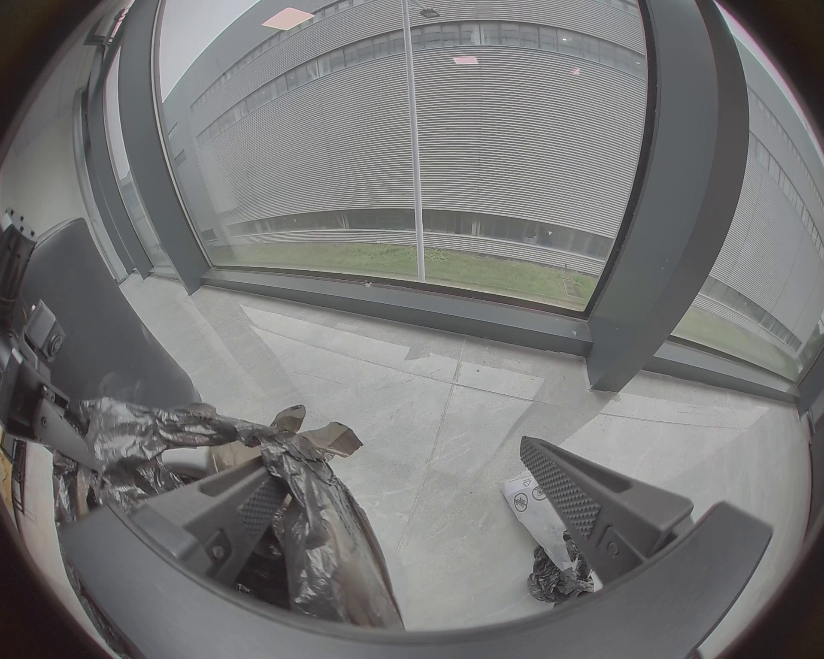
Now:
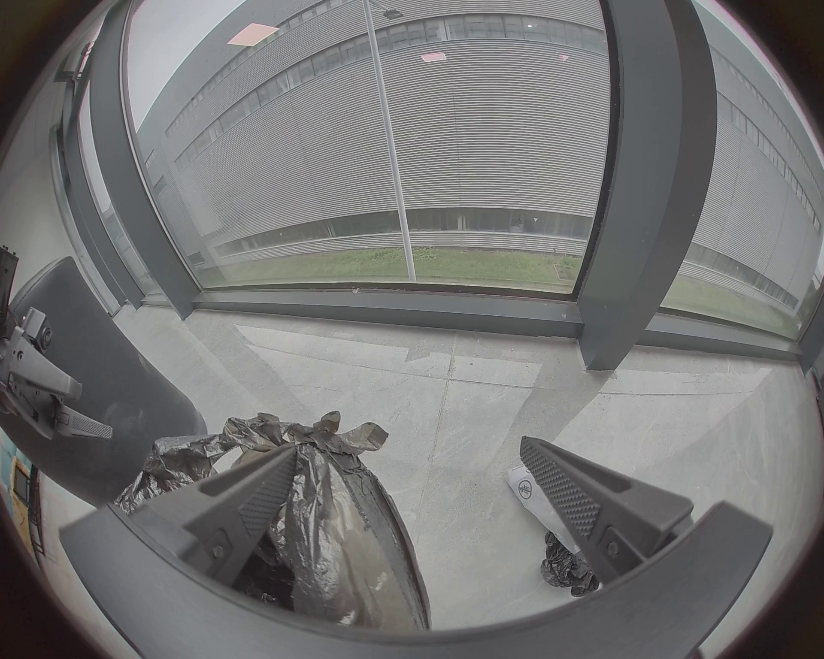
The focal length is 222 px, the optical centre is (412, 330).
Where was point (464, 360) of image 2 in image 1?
[470, 366]
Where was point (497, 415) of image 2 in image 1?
[499, 425]
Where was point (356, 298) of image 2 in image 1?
[368, 292]
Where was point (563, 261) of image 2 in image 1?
[573, 277]
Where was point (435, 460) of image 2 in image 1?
[433, 464]
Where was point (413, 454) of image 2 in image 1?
[412, 456]
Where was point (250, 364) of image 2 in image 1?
[253, 347]
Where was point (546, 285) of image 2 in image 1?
[554, 299]
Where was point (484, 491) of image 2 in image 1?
[479, 499]
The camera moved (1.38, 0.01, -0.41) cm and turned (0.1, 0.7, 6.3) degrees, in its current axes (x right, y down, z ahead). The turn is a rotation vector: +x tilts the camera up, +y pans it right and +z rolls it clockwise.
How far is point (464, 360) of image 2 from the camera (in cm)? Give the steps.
In image 1: (470, 366)
Lens distortion: small
Without the rotation = (470, 366) rotated by (-0.1, -0.7, -6.3) degrees = (471, 360)
Parallax in x = 471 - 464 = 7 px, too small to triangulate
Estimated depth ≈ 40.0 cm
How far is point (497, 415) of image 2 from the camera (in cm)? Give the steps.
In image 1: (499, 425)
Lens distortion: too large to triangulate
Estimated depth ≈ 31.5 cm
